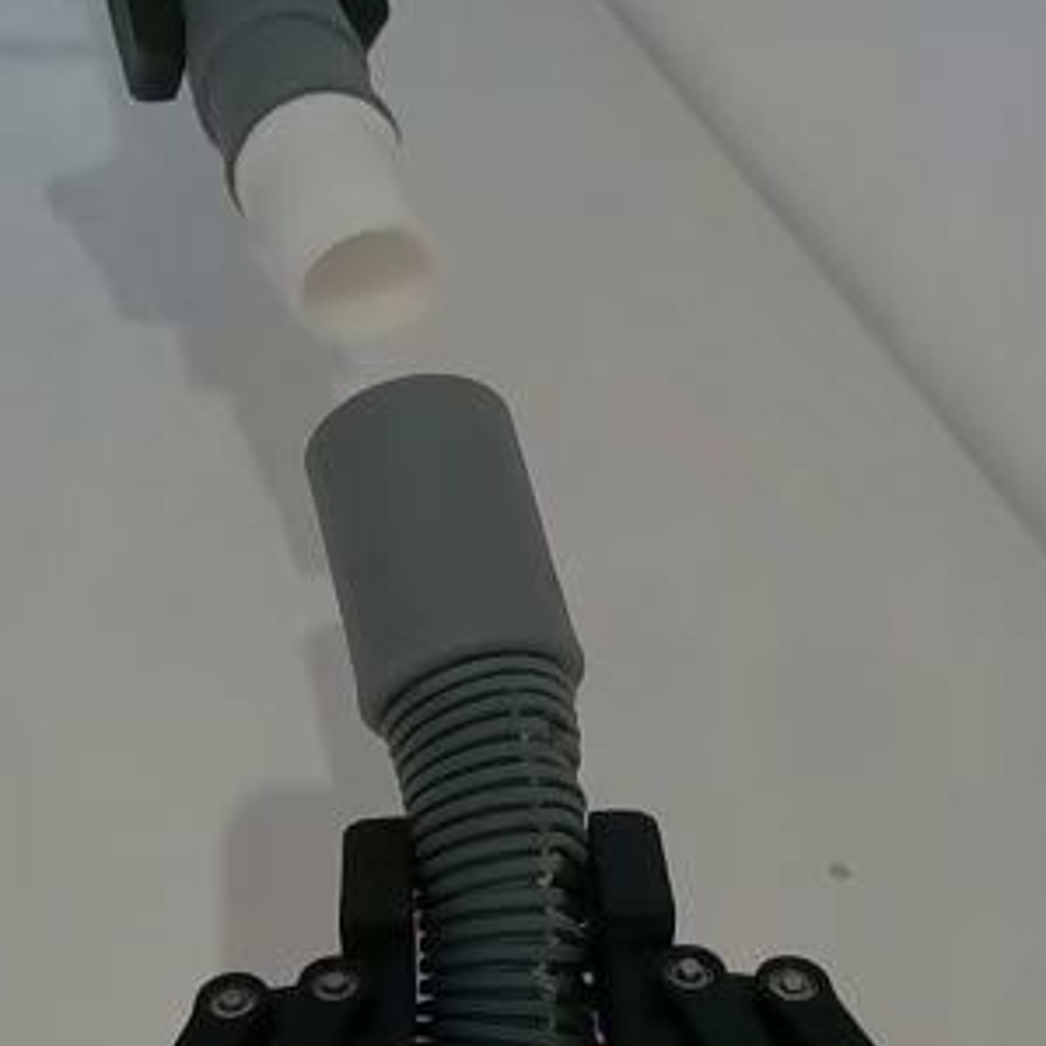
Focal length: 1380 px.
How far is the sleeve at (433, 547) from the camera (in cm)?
16.8
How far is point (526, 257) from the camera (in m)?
0.432
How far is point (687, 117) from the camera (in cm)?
49.6
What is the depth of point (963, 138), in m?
0.407
